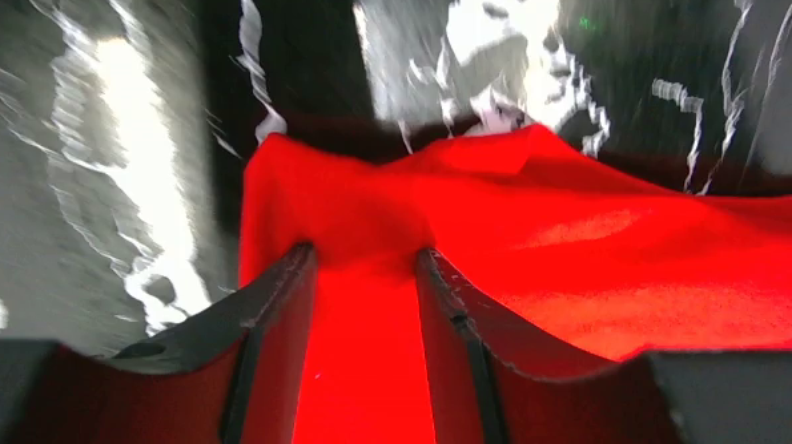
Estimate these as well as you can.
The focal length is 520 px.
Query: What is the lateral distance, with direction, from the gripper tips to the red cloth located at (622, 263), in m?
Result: right 0.082 m
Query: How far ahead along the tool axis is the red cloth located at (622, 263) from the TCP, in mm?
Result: 6 mm
